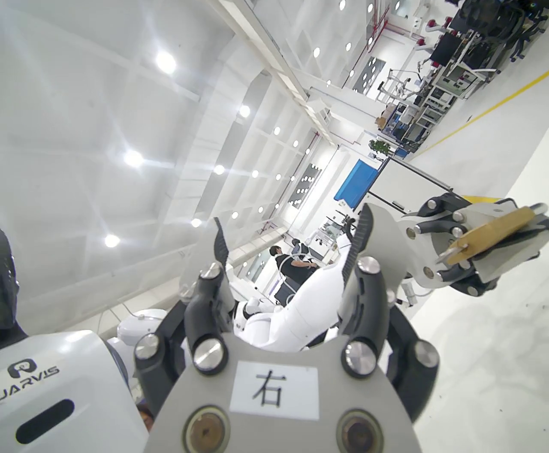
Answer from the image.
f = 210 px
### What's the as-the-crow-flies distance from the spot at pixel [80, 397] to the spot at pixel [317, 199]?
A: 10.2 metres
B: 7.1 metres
B

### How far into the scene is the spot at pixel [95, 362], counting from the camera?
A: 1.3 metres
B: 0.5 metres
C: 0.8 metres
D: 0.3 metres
D

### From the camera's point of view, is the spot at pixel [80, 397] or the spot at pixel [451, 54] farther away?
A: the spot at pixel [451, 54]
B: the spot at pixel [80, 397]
A

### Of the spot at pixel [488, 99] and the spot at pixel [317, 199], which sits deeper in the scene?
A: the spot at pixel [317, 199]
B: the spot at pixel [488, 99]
A

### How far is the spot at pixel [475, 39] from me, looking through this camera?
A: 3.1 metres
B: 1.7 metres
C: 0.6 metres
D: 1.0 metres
A

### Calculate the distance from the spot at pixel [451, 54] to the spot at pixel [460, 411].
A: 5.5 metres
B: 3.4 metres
A

